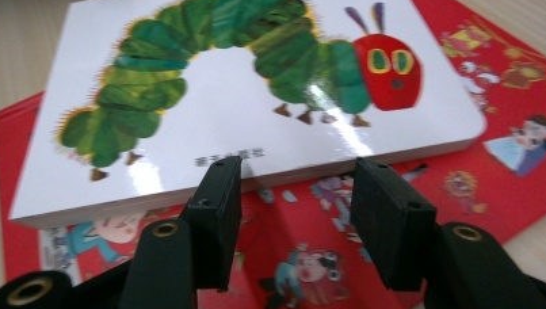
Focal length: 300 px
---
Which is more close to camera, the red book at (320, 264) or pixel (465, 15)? the red book at (320, 264)
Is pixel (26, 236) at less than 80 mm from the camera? no
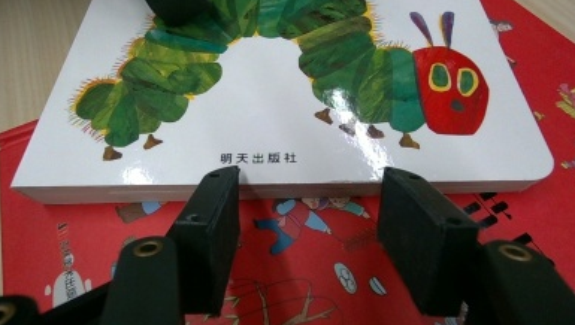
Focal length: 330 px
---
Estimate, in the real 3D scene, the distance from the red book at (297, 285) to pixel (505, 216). roughly 73 mm
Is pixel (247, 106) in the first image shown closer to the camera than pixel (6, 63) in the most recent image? yes
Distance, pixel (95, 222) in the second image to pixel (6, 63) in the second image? roughly 123 mm
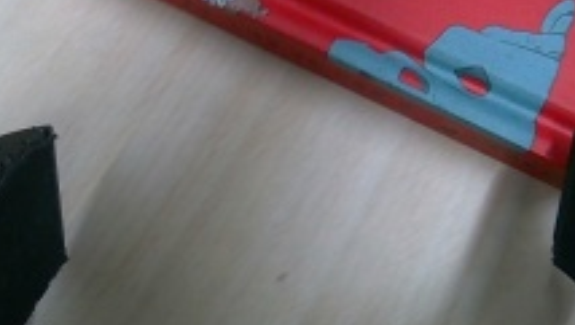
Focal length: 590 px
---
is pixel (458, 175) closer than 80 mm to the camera no
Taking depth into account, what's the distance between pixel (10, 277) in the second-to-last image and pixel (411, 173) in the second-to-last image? roughly 131 mm
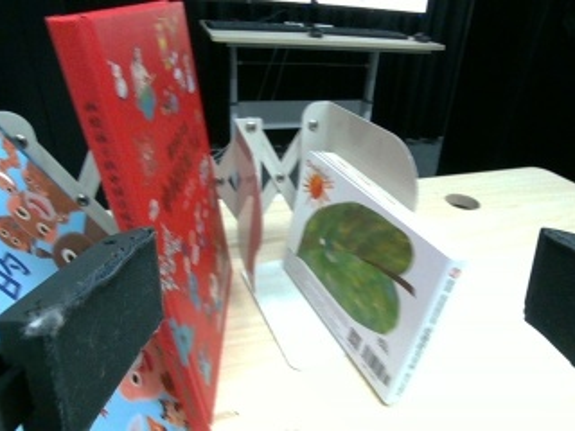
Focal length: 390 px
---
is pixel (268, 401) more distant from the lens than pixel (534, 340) no
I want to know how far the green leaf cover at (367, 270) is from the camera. roughly 288 mm
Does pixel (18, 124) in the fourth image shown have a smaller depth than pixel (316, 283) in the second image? no
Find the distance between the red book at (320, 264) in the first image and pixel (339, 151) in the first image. roughly 41 mm
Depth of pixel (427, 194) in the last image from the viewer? roughly 583 mm
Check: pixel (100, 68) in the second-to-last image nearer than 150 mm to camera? yes
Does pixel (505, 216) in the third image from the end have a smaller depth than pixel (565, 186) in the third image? no
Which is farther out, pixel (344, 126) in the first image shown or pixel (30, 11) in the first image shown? pixel (30, 11) in the first image shown
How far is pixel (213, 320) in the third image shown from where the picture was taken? roughly 104 mm
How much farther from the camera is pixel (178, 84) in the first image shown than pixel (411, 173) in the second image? 26 mm
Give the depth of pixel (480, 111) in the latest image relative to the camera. roughly 1580 mm
